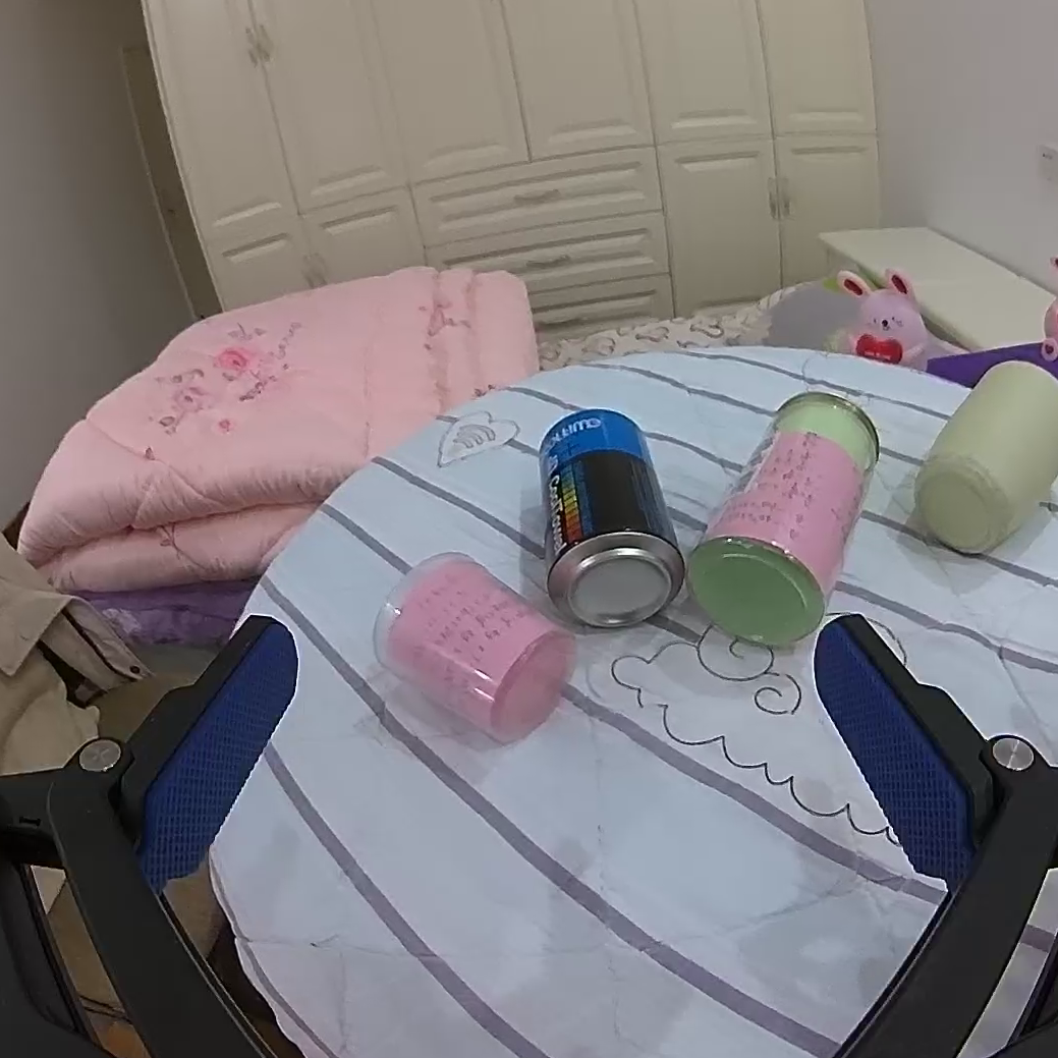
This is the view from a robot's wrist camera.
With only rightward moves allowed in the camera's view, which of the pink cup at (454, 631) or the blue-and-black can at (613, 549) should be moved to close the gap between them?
the pink cup

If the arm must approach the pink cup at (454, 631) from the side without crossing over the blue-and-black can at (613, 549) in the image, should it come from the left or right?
left

